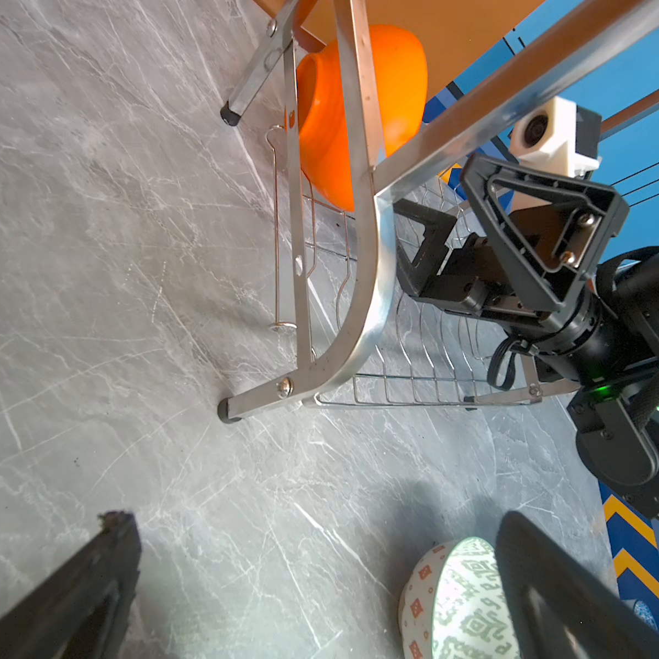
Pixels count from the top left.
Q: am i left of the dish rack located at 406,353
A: yes
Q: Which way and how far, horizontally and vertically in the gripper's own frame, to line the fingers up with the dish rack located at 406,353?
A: You'd move 9.3 centimetres right and 11.3 centimetres down.
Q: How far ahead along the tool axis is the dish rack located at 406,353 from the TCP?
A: Around 27.0 centimetres forward.
